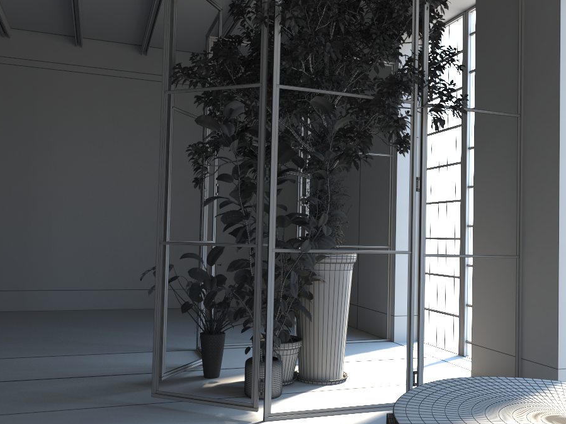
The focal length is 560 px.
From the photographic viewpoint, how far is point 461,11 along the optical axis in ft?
20.2

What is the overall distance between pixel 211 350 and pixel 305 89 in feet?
7.66

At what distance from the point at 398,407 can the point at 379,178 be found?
14.9 ft

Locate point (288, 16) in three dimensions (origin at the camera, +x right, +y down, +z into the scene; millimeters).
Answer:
(38, -1306, 3731)

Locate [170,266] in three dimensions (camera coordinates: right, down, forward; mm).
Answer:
(-1015, 491, 5052)

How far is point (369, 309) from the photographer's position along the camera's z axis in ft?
23.8

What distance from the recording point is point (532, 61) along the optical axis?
438cm

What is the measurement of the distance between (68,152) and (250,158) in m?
5.28

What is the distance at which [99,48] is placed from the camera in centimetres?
907

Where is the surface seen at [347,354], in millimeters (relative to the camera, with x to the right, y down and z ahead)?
(680, 1509, 5881)

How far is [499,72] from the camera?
4.75 meters

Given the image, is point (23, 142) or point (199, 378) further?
point (23, 142)

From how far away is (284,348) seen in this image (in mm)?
4523

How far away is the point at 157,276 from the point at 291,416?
136 cm

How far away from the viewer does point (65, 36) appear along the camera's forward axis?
8.92 meters

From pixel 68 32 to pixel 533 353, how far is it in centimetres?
795

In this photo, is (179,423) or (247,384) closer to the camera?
(179,423)

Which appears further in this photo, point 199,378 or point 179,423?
point 199,378

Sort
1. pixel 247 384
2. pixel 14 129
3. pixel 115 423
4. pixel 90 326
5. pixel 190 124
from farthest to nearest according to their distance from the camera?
pixel 190 124
pixel 14 129
pixel 90 326
pixel 247 384
pixel 115 423

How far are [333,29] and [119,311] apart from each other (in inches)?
234

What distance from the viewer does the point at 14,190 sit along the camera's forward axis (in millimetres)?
8607

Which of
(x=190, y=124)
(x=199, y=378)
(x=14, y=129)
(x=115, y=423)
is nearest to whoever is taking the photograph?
(x=115, y=423)

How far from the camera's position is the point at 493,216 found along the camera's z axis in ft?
15.6
